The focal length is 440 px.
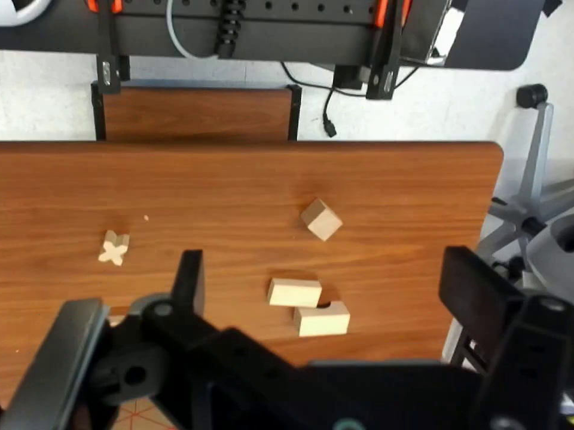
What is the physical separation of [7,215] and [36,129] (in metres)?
0.792

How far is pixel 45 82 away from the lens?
3.438ft

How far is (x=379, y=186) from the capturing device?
0.507 m

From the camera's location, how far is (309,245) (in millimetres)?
519

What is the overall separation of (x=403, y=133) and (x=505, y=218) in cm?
40.2

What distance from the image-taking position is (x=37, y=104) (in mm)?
1066

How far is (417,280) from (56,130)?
0.979m

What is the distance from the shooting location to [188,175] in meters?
0.451

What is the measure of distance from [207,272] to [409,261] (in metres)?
0.251

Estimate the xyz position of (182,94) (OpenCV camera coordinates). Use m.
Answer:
(-0.251, -0.289, 1.031)

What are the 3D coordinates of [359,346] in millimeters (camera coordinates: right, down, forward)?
(98, 180, 609)

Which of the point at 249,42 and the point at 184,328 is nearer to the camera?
the point at 184,328

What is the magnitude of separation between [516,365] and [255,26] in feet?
1.299

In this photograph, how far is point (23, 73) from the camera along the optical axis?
102.9 cm

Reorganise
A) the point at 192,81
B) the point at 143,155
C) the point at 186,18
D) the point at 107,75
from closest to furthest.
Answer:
the point at 107,75 → the point at 186,18 → the point at 143,155 → the point at 192,81

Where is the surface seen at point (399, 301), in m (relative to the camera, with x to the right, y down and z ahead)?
(0.145, 0.113, 0.586)

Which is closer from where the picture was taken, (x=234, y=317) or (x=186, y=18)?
(x=186, y=18)

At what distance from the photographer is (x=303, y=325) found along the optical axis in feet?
1.788

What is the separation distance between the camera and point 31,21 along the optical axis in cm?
37.5

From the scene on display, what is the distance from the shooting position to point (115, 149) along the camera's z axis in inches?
16.80

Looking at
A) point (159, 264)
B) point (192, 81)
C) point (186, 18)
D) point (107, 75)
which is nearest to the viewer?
point (107, 75)

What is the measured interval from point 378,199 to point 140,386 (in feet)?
1.415

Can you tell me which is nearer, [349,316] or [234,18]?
[234,18]
